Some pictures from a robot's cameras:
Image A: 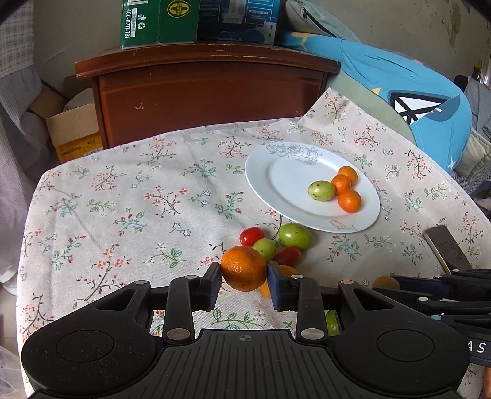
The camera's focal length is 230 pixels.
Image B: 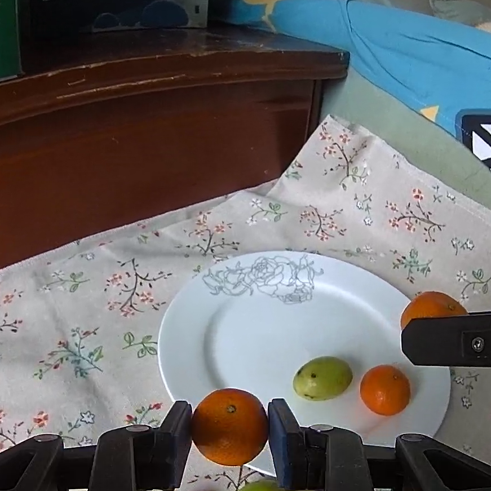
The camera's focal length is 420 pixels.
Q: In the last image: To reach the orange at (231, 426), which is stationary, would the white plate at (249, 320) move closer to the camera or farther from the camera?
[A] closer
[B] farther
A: A
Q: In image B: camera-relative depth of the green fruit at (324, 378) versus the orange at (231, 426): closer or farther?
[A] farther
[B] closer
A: A
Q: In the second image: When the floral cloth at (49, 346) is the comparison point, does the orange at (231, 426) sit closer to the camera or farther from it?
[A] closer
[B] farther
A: A
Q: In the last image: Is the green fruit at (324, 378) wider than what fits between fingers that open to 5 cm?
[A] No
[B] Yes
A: A
